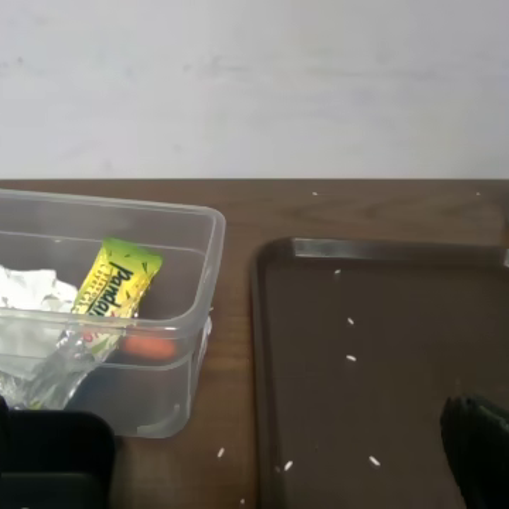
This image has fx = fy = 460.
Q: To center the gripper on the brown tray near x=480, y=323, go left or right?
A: Right
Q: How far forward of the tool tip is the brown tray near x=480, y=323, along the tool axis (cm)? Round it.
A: Around 25cm
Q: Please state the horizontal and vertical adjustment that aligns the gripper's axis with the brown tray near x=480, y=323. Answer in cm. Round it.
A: Right by 21cm, down by 15cm
